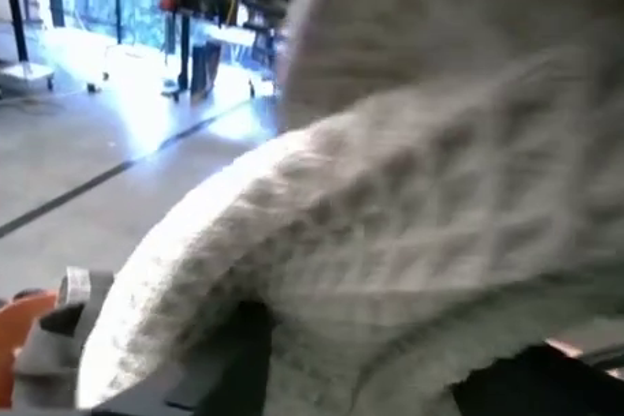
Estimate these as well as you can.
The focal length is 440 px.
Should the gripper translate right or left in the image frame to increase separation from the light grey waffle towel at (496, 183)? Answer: left
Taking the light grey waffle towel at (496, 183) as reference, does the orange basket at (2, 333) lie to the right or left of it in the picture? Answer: left
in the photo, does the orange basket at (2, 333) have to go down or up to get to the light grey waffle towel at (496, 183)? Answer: up
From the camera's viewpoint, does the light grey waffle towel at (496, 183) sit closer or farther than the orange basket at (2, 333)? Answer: closer
